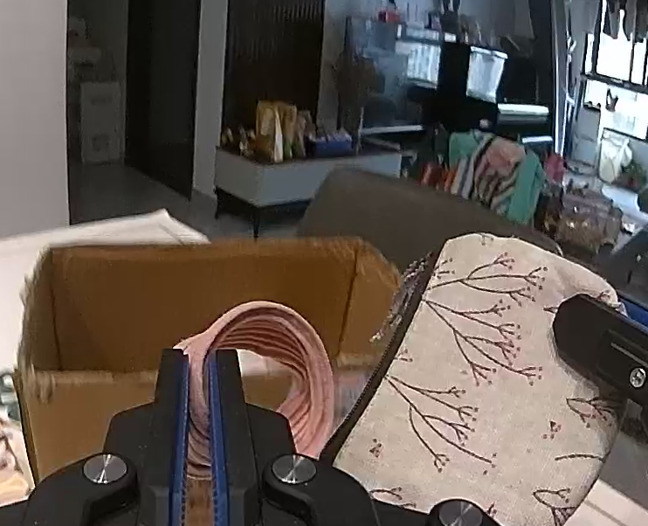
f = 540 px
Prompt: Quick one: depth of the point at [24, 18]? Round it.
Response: roughly 4ft

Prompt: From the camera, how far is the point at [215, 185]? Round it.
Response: roughly 9ft

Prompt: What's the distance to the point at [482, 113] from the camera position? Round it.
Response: roughly 12ft

